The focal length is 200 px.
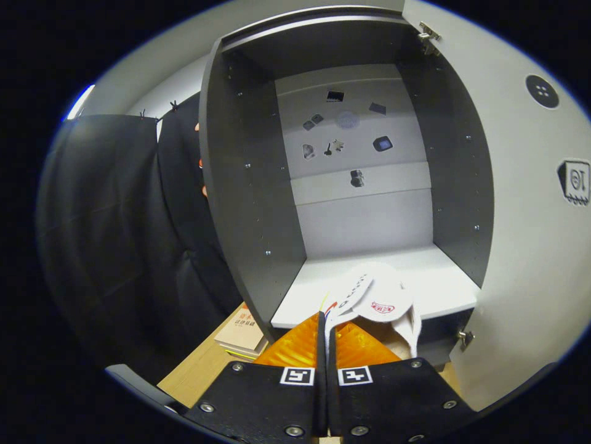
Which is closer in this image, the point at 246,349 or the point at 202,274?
the point at 246,349

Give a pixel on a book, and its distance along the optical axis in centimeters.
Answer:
(242,330), 53.1 centimeters

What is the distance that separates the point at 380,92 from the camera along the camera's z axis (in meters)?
0.379

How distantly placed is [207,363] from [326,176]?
0.831 metres

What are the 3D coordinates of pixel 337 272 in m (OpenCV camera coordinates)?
(0.086, 0.121, 0.404)

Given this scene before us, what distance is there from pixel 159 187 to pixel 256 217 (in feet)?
3.130

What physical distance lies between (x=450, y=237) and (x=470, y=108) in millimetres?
295

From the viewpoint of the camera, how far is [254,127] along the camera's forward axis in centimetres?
34.8

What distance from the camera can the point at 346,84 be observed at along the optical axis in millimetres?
400

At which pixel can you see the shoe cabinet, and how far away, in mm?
(248, 184), 316 mm

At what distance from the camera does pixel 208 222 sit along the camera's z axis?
0.899 meters

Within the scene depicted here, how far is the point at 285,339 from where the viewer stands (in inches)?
4.01

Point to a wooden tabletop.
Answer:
[199, 370]

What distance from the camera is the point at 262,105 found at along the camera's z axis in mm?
381

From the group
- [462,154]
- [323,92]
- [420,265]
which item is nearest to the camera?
[462,154]

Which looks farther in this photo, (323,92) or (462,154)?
(323,92)

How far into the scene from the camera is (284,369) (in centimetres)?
6.6

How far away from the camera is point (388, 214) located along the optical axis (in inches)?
17.51

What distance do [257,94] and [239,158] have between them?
0.215 m

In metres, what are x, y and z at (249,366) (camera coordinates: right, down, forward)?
(-0.024, 0.073, 0.067)
